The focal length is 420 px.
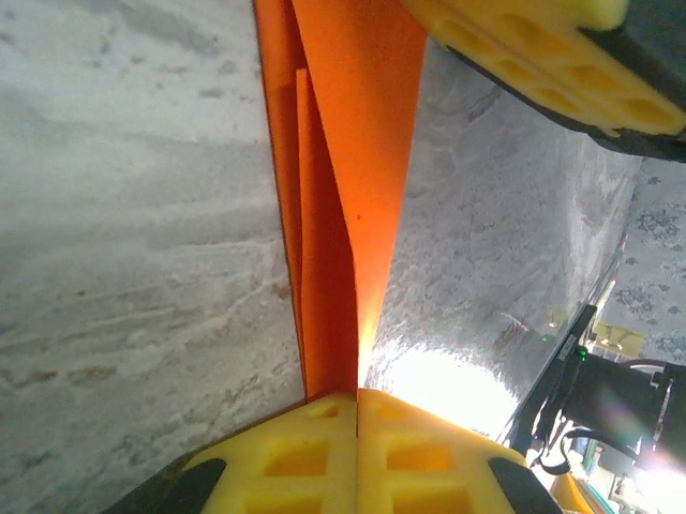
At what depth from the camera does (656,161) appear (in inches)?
20.78

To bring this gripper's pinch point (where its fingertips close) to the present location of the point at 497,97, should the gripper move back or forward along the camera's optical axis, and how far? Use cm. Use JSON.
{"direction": "forward", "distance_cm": 3.2}

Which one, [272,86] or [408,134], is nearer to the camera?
[272,86]

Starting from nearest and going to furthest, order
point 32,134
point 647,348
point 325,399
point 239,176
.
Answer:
point 32,134 → point 239,176 → point 325,399 → point 647,348

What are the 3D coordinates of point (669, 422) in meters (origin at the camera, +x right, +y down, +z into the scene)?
(0.233, 0.120, 0.301)

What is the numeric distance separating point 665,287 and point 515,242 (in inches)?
21.25

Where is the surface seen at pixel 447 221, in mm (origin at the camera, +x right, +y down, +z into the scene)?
(28, -10, 120)

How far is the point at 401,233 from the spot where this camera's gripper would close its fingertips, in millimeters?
43

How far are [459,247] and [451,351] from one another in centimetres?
4.2

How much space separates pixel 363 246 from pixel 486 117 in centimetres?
6.5

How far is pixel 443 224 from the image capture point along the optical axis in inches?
4.66

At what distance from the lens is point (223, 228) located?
0.062 m

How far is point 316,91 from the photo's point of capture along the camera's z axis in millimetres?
66

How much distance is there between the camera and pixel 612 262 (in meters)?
0.524

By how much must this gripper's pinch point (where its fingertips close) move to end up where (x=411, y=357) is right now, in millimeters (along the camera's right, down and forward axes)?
(17, -5, 32)

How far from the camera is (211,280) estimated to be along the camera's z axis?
6.2 centimetres

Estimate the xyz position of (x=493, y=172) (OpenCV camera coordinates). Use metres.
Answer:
(0.048, -0.028, 0.137)

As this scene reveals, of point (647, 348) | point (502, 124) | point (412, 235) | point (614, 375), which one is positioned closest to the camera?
point (412, 235)

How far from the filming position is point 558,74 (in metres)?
0.069

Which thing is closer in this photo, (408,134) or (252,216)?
(252,216)

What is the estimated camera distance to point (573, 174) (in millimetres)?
228

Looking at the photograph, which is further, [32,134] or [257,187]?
[257,187]

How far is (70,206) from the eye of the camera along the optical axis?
4.5 centimetres

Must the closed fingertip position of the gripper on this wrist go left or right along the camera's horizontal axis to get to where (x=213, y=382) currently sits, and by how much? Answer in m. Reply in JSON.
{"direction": "left", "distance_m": 0.023}

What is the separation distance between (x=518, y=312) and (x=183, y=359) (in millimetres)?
186

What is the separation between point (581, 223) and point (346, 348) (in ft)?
0.839

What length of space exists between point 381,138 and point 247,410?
0.057 meters
